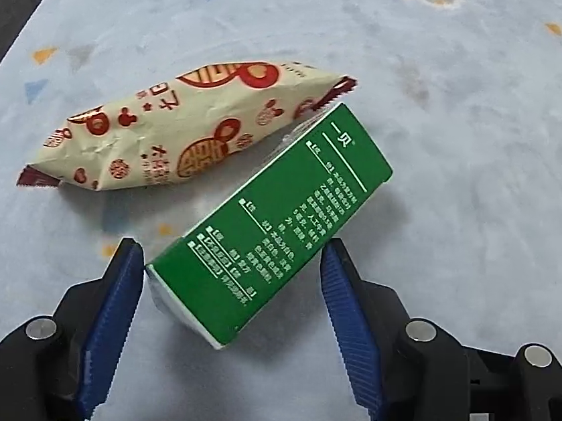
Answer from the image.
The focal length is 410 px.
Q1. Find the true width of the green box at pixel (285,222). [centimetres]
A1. About 2.9 centimeters

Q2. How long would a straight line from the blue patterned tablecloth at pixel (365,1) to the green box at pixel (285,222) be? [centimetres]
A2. About 17.8 centimeters

